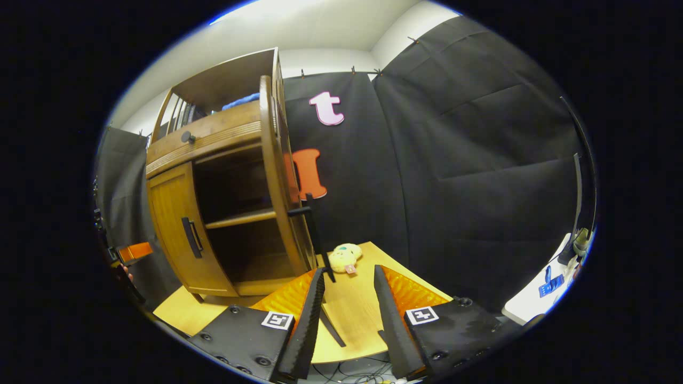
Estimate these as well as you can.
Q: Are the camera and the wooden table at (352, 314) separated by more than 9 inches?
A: yep
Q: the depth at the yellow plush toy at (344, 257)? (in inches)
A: about 27.7 inches
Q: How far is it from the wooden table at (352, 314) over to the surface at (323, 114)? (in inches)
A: about 46.8 inches
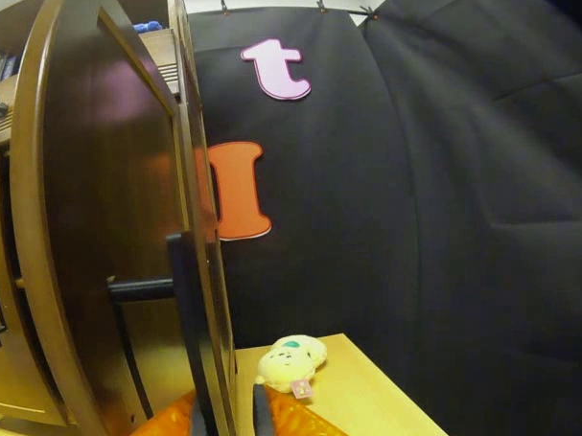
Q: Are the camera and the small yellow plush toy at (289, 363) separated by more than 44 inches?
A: nope
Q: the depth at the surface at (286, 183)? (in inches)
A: about 36.9 inches
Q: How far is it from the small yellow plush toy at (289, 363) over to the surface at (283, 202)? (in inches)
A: about 20.9 inches
